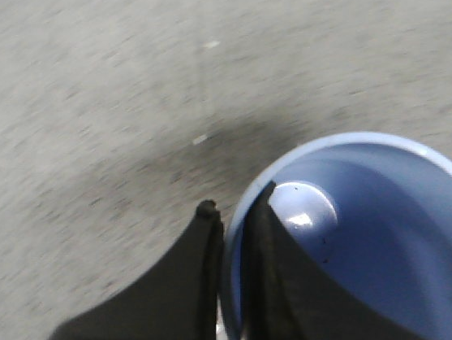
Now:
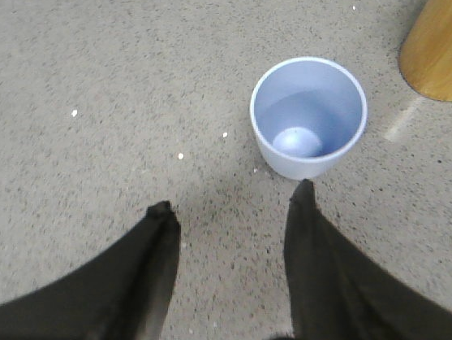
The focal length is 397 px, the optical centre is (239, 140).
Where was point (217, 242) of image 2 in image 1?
hidden
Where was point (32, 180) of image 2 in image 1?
[35, 137]
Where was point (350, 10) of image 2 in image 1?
out of view
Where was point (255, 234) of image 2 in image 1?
hidden
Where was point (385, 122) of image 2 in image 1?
out of view
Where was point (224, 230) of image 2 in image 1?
hidden
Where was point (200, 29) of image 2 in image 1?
out of view
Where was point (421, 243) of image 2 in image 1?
out of view
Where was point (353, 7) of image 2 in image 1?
out of view
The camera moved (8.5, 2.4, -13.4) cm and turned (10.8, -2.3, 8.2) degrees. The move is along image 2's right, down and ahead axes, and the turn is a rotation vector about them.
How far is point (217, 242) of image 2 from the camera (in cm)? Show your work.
Match in image 1: hidden, so can't triangulate
Depth by eye ~ 34.7 cm
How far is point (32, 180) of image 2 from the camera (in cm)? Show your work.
Match in image 1: (35, 137)
Lens distortion: small
With the camera's turn undone = (35, 137) rotated by (-10.8, 2.3, -8.2) degrees = (57, 240)
Disparity in y = 240 - 180 = 60 px
Pixels from centre = 240 - 140 = 100 px
Depth = (focal length * move down - pixels from centre * move ahead) / disparity = (397 * 2.4 - 100 * (-13.4)) / 60 = (952.8 - (-1340)) / 60 = 2292.8 / 60 = 38.2 cm
